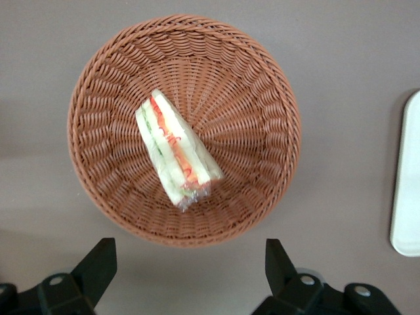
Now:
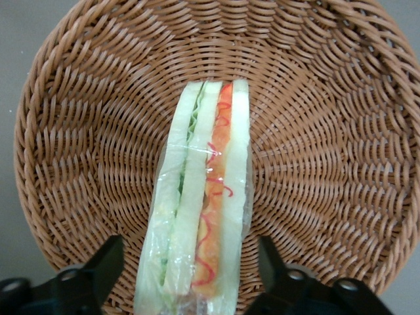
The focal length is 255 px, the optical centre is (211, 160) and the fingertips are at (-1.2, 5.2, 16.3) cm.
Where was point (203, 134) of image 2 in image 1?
[155, 126]
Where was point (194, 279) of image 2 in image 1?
[185, 176]
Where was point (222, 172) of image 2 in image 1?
[171, 134]
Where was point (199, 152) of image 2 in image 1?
[158, 134]
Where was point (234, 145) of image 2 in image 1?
[168, 119]
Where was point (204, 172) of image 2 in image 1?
[165, 140]
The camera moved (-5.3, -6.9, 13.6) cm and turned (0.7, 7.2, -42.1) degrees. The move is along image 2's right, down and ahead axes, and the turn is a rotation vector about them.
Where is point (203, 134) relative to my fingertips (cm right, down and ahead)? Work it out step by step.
Same point in image 1: (155, 126)
Lens distortion: small
Without the rotation = (155, 126) rotated by (-0.7, -7.2, 42.1) degrees = (161, 87)
Shift in y = 87 - 134 = -47 px
Pixels from centre = 87 - 160 = -73 px
Depth = (focal length * move down - pixels from centre * move ahead) / shift = (255 * (-6.9) - (-73) * 13.6) / (-47) = (-1759.5 - (-992.8)) / (-47) = -766.7 / (-47) = 16.3 cm
Right of the camera = (x - centre x) * depth / focal length = (203 - 211) * 16.3 / 255 = -0.5 cm
Down from the camera = (y - centre y) * depth / focal length = (134 - 160) * 16.3 / 255 = -1.7 cm
Offset = (right, down, depth) - fingertips = (-0.5, -1.7, 16.3) - (-1.2, 5.2, 16.3) = (0.7, -6.9, 0.0) cm
Between the fingers? no
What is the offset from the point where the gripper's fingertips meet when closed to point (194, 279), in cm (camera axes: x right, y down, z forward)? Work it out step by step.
Same point in image 1: (185, 176)
Lens distortion: small
Without the rotation = (185, 176) rotated by (-0.7, -7.2, 42.1) degrees = (150, 146)
Shift in y = 146 - 279 = -133 px
Pixels from centre = 146 - 160 = -14 px
Depth = (focal length * move down - pixels from centre * move ahead) / shift = (255 * (-6.9) - (-14) * 13.6) / (-133) = (-1759.5 - (-190.4)) / (-133) = -1569.1 / (-133) = 11.8 cm
Right of the camera = (x - centre x) * depth / focal length = (194 - 211) * 11.8 / 255 = -0.8 cm
Down from the camera = (y - centre y) * depth / focal length = (279 - 160) * 11.8 / 255 = 5.5 cm
Offset = (right, down, depth) - fingertips = (-0.8, 5.5, 11.8) - (-1.2, 5.2, 16.3) = (0.4, 0.3, -4.5) cm
Between the fingers? maybe
